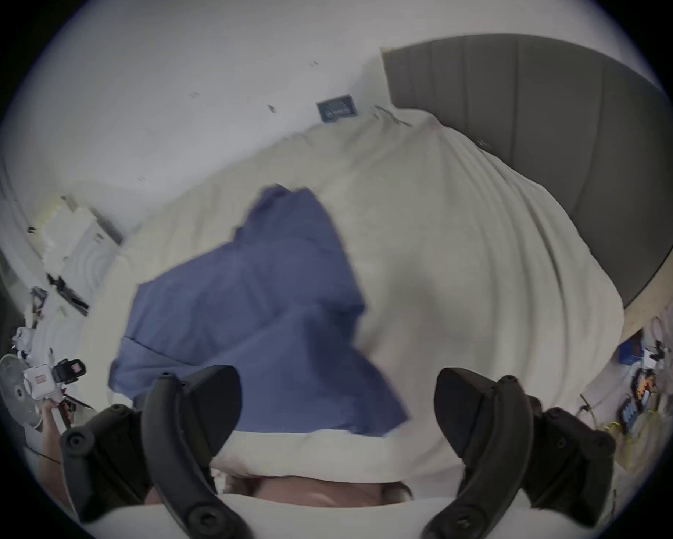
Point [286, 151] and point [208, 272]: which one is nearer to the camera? Point [208, 272].
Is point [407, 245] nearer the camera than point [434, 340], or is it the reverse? Point [434, 340].
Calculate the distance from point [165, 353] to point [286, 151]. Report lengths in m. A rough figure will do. 0.75 metres.
